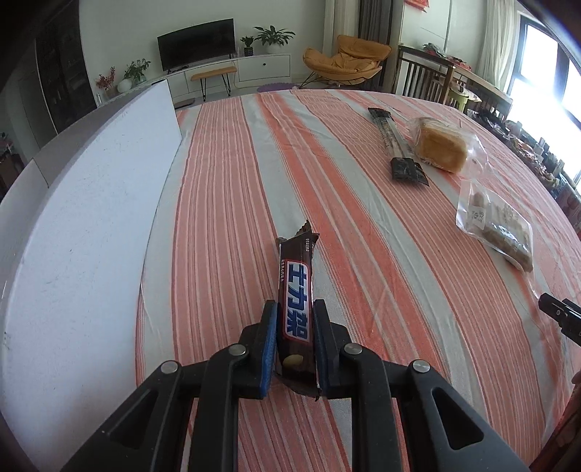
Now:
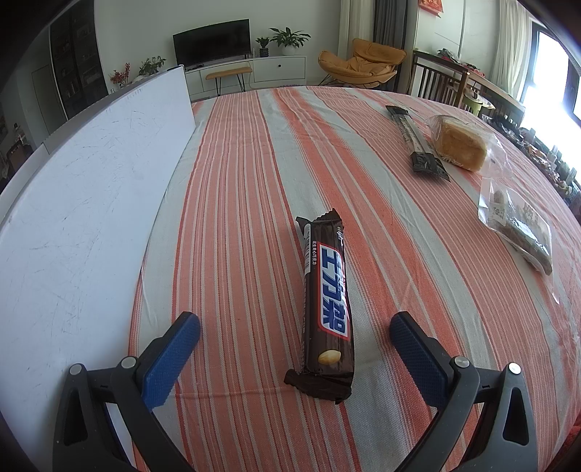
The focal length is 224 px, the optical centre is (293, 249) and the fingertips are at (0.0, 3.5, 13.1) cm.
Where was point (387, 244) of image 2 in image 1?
[364, 253]
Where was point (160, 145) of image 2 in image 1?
[148, 164]
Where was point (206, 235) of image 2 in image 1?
[197, 251]
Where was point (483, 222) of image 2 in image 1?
[461, 227]
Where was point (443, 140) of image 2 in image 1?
[423, 144]
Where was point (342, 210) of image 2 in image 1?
[322, 222]
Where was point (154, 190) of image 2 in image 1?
[146, 207]
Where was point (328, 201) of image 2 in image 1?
[309, 213]
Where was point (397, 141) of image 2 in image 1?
[378, 146]
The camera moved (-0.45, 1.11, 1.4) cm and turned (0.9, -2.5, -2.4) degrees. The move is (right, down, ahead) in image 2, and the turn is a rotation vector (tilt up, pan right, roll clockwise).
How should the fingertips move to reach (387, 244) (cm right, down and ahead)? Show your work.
In image 1: (364, 253)
Lens distortion: small
Without the rotation = (364, 253) rotated by (-0.9, 2.5, 2.4) degrees = (375, 260)
Shift in y = 260 - 244 = 16 px
Pixels from centre = 260 - 249 = 11 px
Depth = (focal length * move down - pixels from centre * move ahead) / shift = (224 * 1.11 - 11 * 1.4) / 16 = (248.64 - 15.4) / 16 = 233.24 / 16 = 14.6 cm
Right of the camera ≈ 6.5 cm
Down from the camera ≈ -0.3 cm
Offset = (right, down, depth) - fingertips = (6.5, -0.3, 14.6) - (0.0, 3.5, 13.1) = (6.5, -3.8, 1.5) cm
Would closing now pinch that exact spot? no
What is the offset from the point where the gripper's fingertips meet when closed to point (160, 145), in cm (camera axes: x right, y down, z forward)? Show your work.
In image 1: (148, 164)
Lens distortion: too large to triangulate
Depth by eye ≈ 16.1 cm
Right of the camera ≈ -12.1 cm
Down from the camera ≈ -9.5 cm
Offset = (right, down, depth) - fingertips = (-12.1, -9.5, 16.1) - (0.0, 3.5, 13.1) = (-12.1, -13.0, 3.0) cm
Would closing now pinch that exact spot? no
